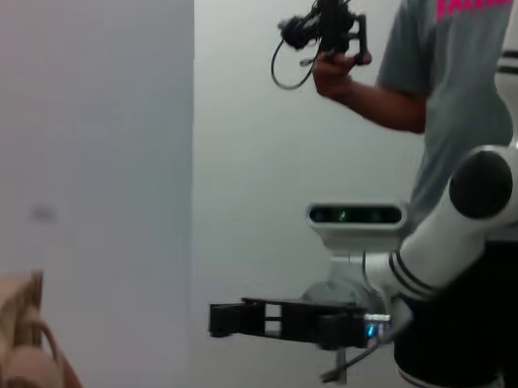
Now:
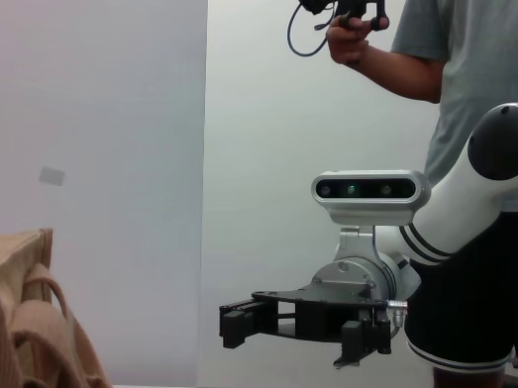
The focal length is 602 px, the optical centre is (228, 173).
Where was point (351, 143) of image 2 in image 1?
[338, 170]
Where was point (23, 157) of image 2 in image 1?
[13, 192]
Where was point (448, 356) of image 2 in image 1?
[436, 381]
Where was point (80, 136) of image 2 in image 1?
[70, 170]
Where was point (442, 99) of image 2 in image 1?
[426, 131]
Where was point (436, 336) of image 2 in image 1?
[423, 364]
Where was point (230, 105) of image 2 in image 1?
[218, 133]
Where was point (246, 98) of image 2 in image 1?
[234, 126]
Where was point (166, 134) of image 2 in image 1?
[155, 168]
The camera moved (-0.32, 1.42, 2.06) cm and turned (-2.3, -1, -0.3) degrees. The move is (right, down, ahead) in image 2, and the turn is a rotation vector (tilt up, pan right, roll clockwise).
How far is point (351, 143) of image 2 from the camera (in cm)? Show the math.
Same point in image 1: (338, 170)
Lens distortion: small
Without the rotation = (338, 170) rotated by (2.3, 1, 0.3) degrees = (349, 146)
Shift in y = 146 - 143 = 3 px, too small to triangulate
Estimated depth: about 235.6 cm
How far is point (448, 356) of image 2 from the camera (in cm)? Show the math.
Same point in image 1: (436, 381)
Lens distortion: small
Without the rotation = (436, 381) rotated by (2.3, 1, 0.3) degrees = (444, 357)
Shift in x = 444 - 448 = -4 px, too small to triangulate
Estimated depth: about 128.6 cm
